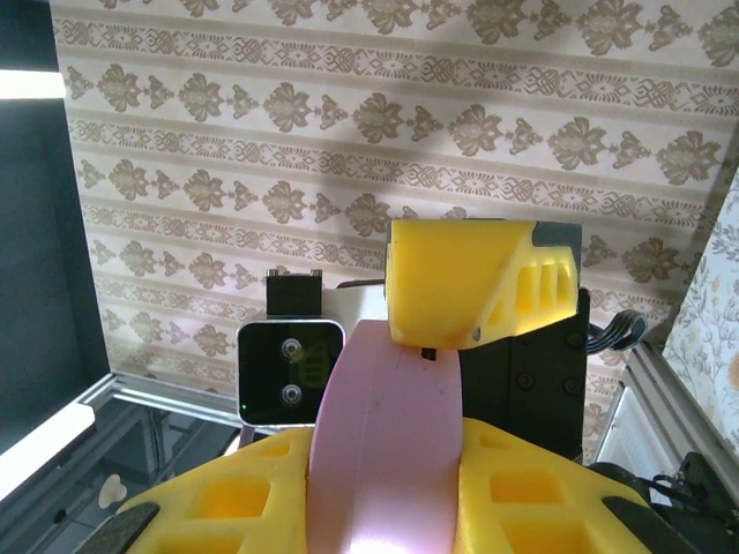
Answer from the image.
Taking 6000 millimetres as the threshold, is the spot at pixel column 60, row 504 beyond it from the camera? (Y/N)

N

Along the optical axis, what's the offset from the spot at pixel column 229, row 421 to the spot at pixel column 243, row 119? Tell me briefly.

Close to -190 millimetres.

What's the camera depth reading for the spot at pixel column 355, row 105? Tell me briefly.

Around 635 millimetres.

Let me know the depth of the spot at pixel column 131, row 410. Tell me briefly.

Looks like 3592 millimetres.

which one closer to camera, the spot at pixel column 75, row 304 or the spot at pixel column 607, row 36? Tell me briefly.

The spot at pixel column 607, row 36.

